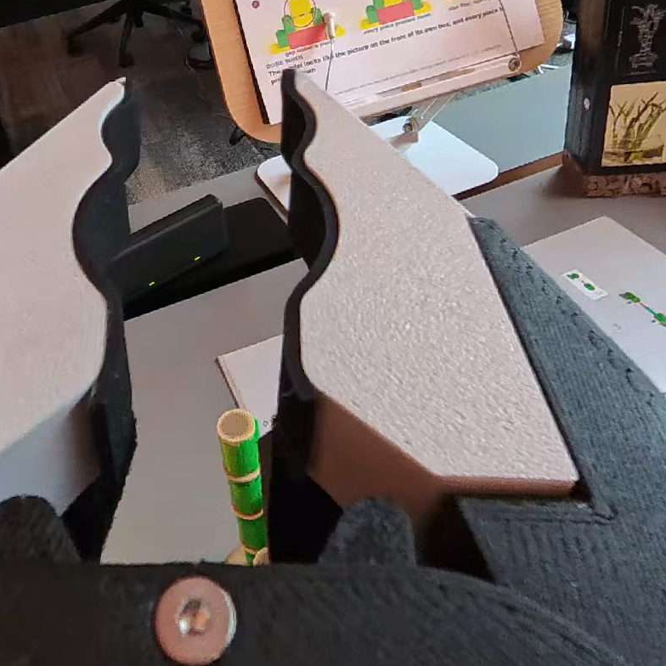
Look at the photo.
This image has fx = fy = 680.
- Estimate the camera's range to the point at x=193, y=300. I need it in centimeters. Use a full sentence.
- The camera sees the point at x=193, y=300 at a depth of 62.7 cm.
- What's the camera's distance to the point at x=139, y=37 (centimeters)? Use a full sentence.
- Measured from the camera, the point at x=139, y=37 is 289.6 cm away.
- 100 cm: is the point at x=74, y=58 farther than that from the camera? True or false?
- true
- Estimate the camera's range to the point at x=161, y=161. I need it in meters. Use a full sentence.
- Looking through the camera, the point at x=161, y=161 is about 2.129 m away.
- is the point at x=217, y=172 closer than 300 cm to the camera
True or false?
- true
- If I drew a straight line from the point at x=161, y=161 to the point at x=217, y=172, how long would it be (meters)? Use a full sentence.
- The vector from the point at x=161, y=161 to the point at x=217, y=172 has a length of 0.217 m.
